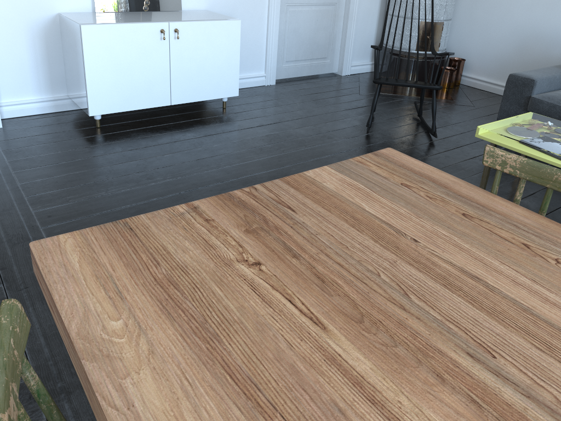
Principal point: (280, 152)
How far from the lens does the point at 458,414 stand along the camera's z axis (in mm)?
633

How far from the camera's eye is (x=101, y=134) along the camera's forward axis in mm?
3344

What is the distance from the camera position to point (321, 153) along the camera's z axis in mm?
3273

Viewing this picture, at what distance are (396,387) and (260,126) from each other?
3.08m

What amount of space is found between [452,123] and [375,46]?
103 cm

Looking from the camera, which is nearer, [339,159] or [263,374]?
[263,374]

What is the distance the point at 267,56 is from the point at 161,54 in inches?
56.6

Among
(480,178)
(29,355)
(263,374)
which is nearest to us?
(263,374)

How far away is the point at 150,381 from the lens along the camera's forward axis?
2.11 feet

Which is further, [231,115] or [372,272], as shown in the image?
[231,115]

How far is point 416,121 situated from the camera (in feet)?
13.3

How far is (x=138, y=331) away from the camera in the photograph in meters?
0.72

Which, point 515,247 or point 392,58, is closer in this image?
point 515,247

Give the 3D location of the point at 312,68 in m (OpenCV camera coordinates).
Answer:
(0.34, -0.90, 5.18)

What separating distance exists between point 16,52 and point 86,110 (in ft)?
2.18

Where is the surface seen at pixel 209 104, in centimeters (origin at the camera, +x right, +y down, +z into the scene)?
(-61, -41, 412)

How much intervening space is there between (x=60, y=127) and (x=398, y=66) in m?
2.67

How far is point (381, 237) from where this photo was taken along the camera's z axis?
102 centimetres

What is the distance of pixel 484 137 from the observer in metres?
2.73

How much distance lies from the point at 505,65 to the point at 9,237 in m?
4.69

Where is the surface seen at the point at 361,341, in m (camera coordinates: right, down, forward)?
(0.12, 0.29, 0.74)

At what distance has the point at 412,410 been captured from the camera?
0.63 metres

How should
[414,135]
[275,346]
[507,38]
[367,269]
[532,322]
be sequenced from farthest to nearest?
[507,38], [414,135], [367,269], [532,322], [275,346]
